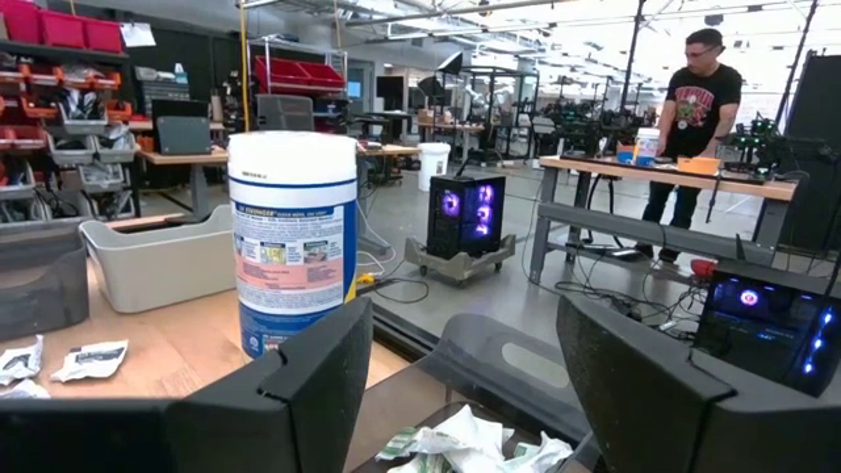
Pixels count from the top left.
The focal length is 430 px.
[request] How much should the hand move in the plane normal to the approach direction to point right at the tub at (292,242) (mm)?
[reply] 118 millimeters left, 72 millimeters down
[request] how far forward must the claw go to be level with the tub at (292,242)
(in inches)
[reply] approx. 9.2 inches
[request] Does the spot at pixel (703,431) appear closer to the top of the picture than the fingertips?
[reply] no
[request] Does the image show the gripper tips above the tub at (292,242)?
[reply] no
